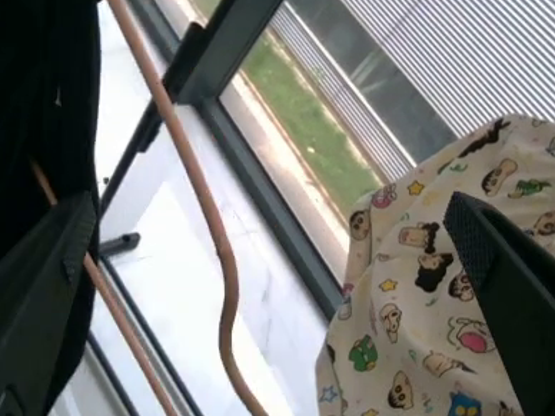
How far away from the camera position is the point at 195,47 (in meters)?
0.713

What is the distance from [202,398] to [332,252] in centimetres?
61.1

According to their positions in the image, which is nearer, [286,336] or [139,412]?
[139,412]

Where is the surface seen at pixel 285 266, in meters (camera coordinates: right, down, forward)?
(0.021, 0.186, 1.483)

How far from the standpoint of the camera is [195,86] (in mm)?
1574

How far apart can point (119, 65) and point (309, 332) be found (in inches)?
44.36

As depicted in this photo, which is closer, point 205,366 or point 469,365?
point 469,365

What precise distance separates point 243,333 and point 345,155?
24.13 inches

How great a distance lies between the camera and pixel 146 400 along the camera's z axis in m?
1.011

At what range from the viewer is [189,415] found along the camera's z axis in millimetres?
1050

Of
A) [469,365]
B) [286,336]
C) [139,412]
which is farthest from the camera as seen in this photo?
[286,336]

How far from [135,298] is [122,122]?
61.6 centimetres

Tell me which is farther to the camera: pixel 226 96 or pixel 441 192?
pixel 226 96

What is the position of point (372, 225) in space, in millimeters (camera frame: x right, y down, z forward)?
(152, 27, 769)

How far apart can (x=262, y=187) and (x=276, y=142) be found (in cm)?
16.2

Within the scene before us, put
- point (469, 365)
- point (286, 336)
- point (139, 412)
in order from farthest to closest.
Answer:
point (286, 336)
point (139, 412)
point (469, 365)

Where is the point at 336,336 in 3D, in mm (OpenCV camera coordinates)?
(88, 194, 707)

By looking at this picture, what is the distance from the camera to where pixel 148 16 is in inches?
70.49

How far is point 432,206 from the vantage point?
25.94 inches

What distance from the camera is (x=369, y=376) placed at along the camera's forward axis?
2.123 feet

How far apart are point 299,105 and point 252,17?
307 millimetres

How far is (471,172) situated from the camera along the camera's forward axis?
25.48 inches

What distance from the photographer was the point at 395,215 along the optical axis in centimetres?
73.9
